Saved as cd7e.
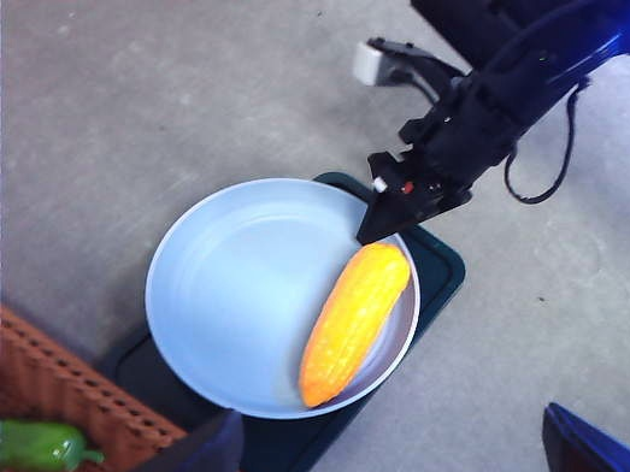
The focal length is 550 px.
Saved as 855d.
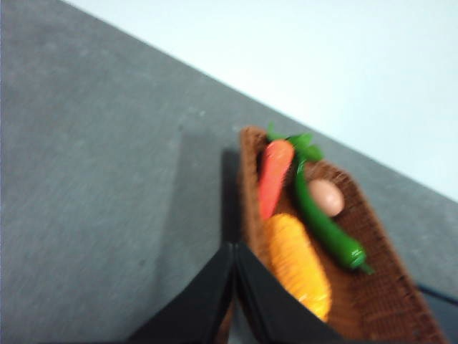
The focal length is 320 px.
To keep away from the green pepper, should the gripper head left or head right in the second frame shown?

left

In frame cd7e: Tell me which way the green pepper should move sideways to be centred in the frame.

right

